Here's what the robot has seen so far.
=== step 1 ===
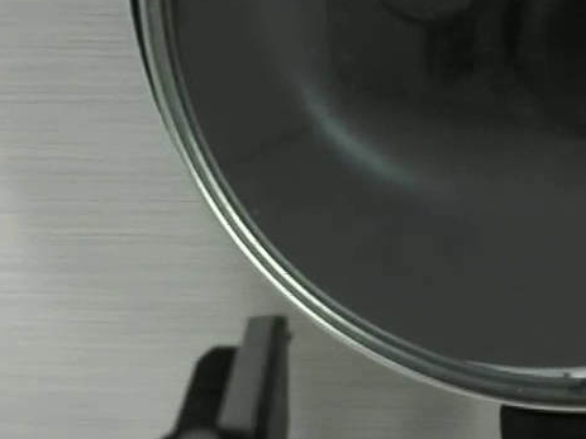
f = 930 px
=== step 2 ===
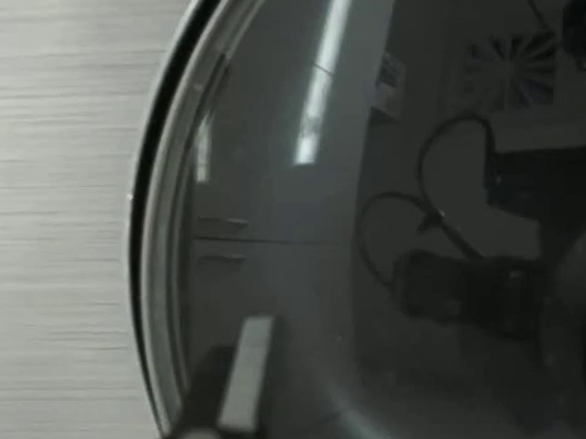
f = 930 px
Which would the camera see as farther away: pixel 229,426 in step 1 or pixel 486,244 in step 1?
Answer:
pixel 486,244 in step 1
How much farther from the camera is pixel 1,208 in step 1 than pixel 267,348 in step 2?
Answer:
29.5 centimetres
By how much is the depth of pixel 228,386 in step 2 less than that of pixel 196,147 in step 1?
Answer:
16.4 centimetres
